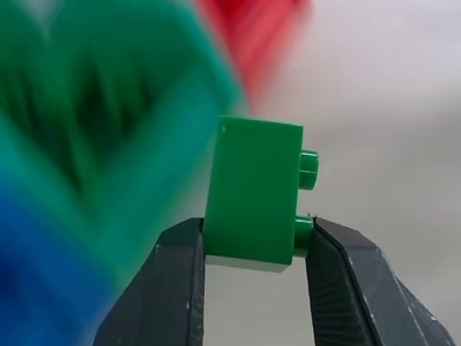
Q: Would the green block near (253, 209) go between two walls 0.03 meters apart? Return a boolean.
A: true
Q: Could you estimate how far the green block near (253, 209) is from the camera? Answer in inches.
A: 3.6 inches
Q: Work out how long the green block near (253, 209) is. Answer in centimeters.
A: 3.2 centimeters
